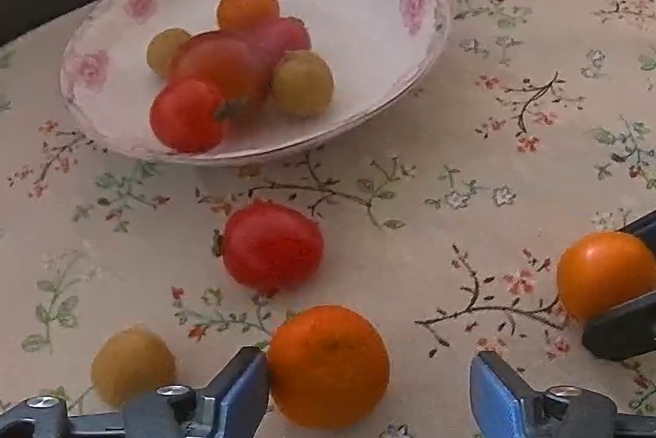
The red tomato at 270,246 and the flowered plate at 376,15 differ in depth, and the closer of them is the red tomato.
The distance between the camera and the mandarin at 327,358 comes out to six inches.
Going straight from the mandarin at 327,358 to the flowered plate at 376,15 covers eight inches.
